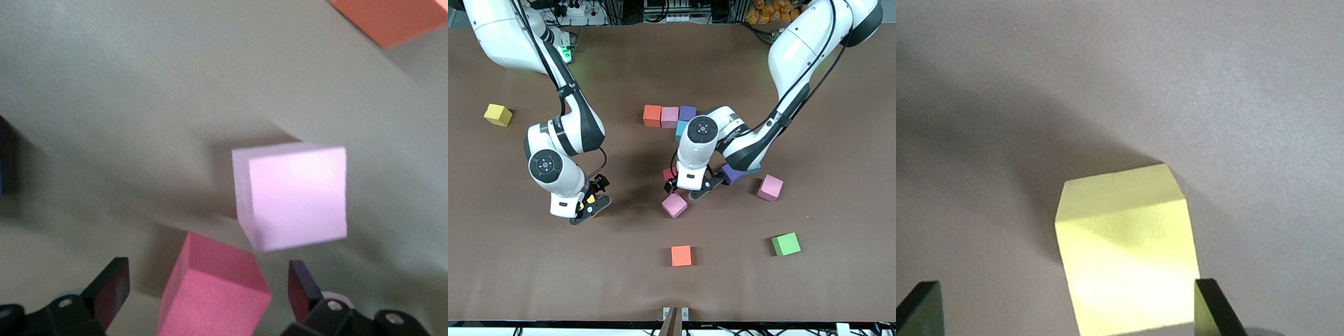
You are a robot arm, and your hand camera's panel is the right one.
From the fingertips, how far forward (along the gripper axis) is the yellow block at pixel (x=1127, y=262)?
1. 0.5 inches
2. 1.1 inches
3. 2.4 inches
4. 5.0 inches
2
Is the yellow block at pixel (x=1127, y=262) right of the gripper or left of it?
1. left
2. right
2
